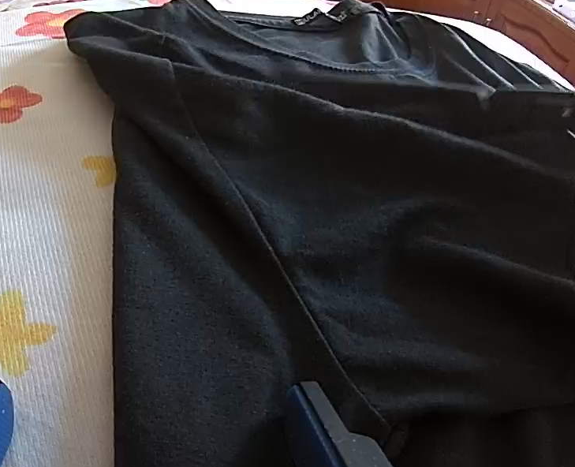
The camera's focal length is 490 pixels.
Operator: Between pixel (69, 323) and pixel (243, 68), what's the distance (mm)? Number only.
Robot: 161
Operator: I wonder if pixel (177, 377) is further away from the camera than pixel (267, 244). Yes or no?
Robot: no
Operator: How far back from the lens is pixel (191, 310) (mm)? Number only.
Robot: 133
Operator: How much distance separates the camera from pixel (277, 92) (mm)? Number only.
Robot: 200
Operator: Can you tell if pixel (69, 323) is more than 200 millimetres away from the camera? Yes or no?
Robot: no
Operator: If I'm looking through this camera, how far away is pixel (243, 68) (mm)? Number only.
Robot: 237
